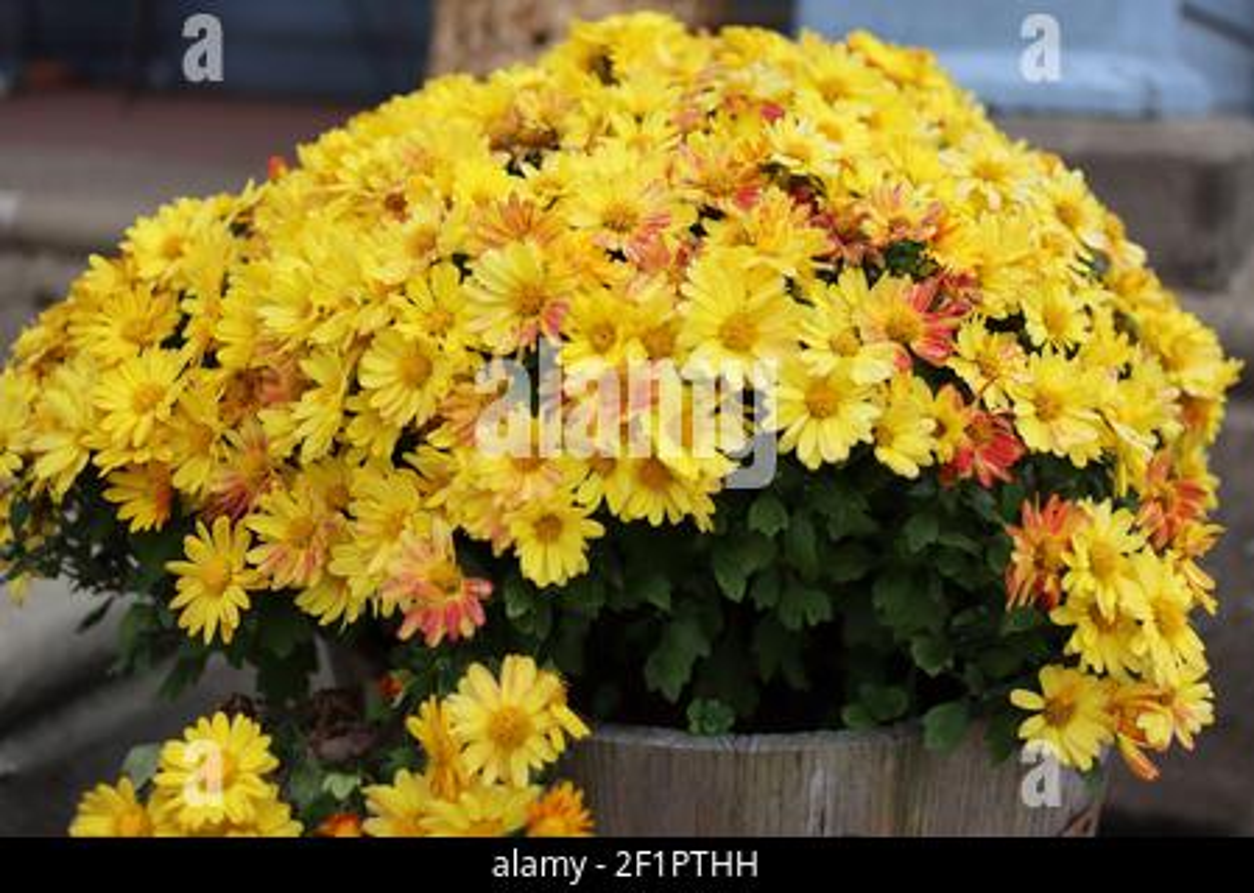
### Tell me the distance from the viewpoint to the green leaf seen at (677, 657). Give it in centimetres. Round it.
Around 119 centimetres.

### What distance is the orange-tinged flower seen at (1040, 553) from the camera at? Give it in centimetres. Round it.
The depth is 116 centimetres.

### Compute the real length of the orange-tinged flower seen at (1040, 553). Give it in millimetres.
About 52 millimetres, I think.

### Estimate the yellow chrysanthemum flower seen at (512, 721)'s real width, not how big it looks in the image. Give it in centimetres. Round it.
Somewhere near 6 centimetres.

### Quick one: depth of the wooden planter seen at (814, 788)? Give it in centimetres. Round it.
Roughly 119 centimetres from the viewpoint.

